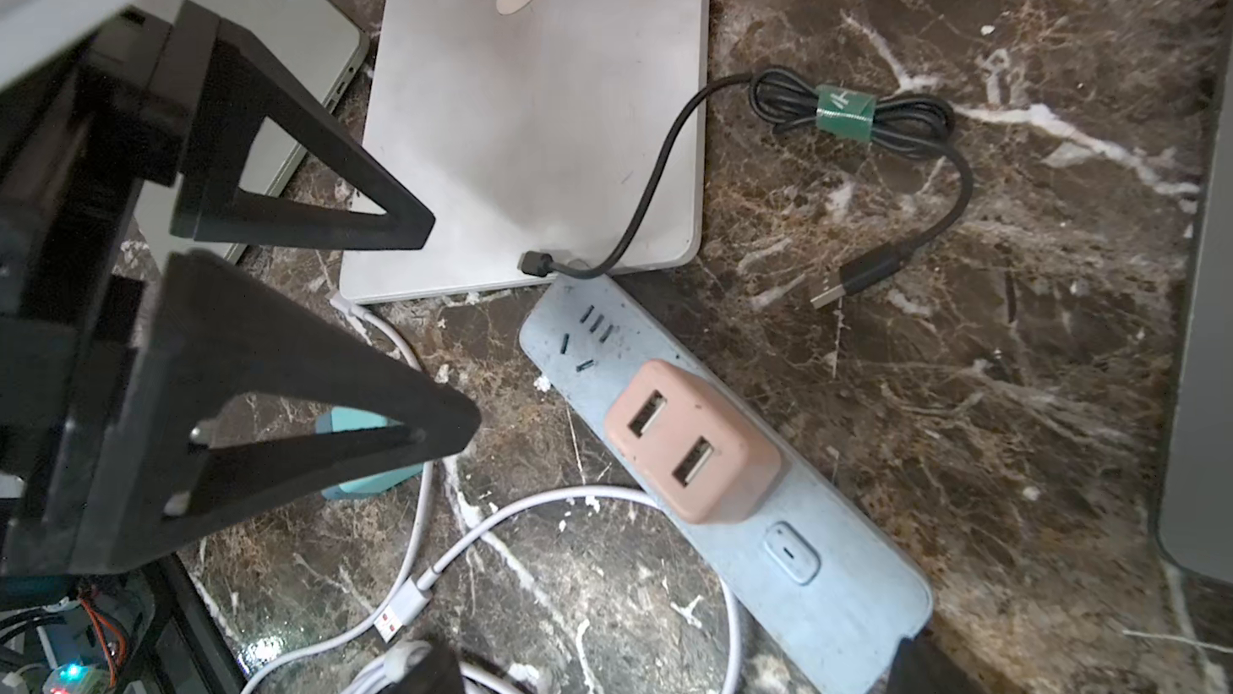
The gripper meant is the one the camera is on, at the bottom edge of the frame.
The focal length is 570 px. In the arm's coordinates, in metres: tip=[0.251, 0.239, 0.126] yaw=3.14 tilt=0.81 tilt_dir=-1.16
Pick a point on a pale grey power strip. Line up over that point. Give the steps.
Pale grey power strip: pixel (837, 594)
Spot straight below the gripper: (794, 602)
Error right in the picture ≈ 0.013 m
Error up in the picture ≈ 0.003 m
Picture right, in the arm's axes = (cos(yaw), sin(yaw)) = (cos(3.14), sin(3.14)) = (-1.000, 0.002)
Picture up, in the arm's axes = (-sin(yaw), cos(yaw)) = (-0.002, -1.000)
Move = error right · picture right + error up · picture up = 0.013 · (-1.000, 0.002) + 0.003 · (-0.002, -1.000) = (-0.013, -0.003) m
Target = tip + move = (0.251, 0.239) + (-0.013, -0.003) = (0.238, 0.236) m
Distance to move = √((-0.013)² + (-0.003)²) = 0.013 m
Lined up to begin with (within 0.02 m)? 0.013 < 0.02, so yes
